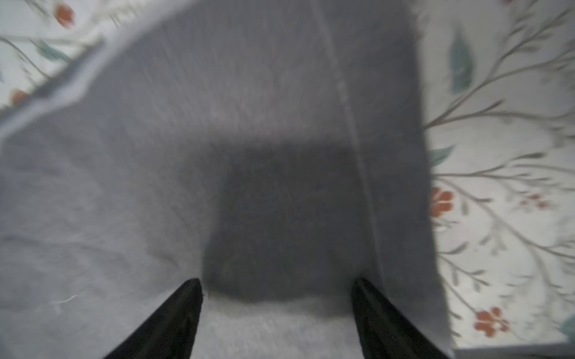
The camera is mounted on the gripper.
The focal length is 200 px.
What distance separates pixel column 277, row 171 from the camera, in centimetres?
I'd estimate 11.3 cm.
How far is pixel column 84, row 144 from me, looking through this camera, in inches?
The depth is 4.4 in.
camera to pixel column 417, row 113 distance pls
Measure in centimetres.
Close to 10.4 cm.
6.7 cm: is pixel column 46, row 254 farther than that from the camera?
Yes.
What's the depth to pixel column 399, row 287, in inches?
The depth is 4.7 in.
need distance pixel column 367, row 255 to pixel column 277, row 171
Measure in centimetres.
They're about 6.9 cm apart.
